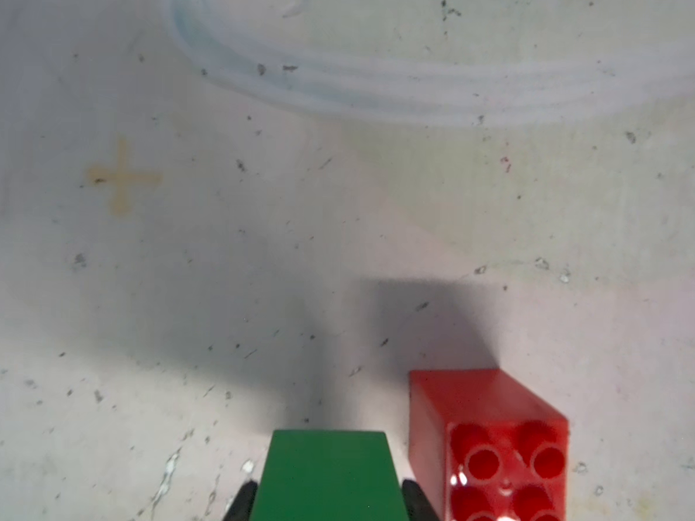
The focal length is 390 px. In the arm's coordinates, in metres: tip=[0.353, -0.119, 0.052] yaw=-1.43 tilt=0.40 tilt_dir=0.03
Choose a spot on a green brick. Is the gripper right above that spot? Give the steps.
Green brick: pixel (330, 494)
Going straight down, the gripper lands at: (329, 486)
Gap right in the picture ≈ -0.001 m
Gap up in the picture ≈ 0.008 m (measured parallel to the ground, though from here the point appears below the landing spot)
Picture right, in the arm's axes = (cos(yaw), sin(yaw)) = (cos(-1.43), sin(-1.43)) = (0.140, -0.990)
Picture up, in the arm's axes = (-sin(yaw), cos(yaw)) = (0.990, 0.140)
Move = gap right · picture right + gap up · picture up = -0.001 · (0.140, -0.990) + 0.008 · (0.990, 0.140) = (0.008, 0.002) m
Target = tip + move = (0.353, -0.119) + (0.008, 0.002) = (0.361, -0.117) m
Length of the move = √(0.008² + 0.002²) = 0.008 m
Lined up (within 0.02 m)? 0.008 < 0.02, so yes
